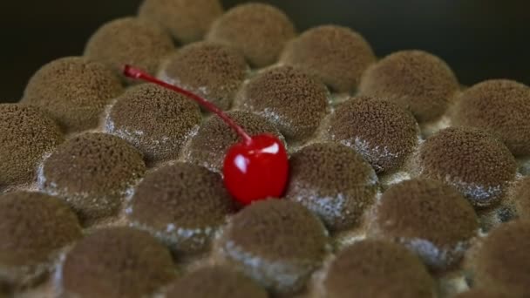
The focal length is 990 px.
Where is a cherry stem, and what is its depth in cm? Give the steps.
Position in the image: (190, 95)
Edge pixels: (125, 65), (251, 138)
Span in the image = √((251 - 125)² + (138 - 65)²) = 146 px
Actual span ≈ 4.3 cm
Distance from the camera = focal length · actual span / span in the image = 990 · 4.3 / 146 = 29.2 cm
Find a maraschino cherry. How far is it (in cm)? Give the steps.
Position in the image: (244, 156)
Edge pixels: (125, 65), (282, 191)
Span in the image = √((282 - 125)² + (191 - 65)²) = 201 px
Actual span ≈ 5.9 cm
Distance from the camera = focal length · actual span / span in the image = 990 · 5.9 / 201 = 29.1 cm
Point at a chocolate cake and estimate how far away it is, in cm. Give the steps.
Position in the image: (275, 244)
Edge pixels: (223, 233), (324, 253)
Span in the image = √((324 - 223)² + (253 - 233)²) = 103 px
Actual span ≈ 2.9 cm
Distance from the camera = focal length · actual span / span in the image = 990 · 2.9 / 103 = 27.9 cm
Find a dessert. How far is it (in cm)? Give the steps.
Position in the image: (73, 91)
Edge pixels: (23, 92), (122, 91)
Span in the image = √((122 - 23)² + (92 - 91)²) = 99 px
Actual span ≈ 3.4 cm
Distance from the camera = focal length · actual span / span in the image = 990 · 3.4 / 99 = 34.0 cm
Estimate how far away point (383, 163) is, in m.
0.322
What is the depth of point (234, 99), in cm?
35.2
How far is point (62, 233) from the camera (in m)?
0.288
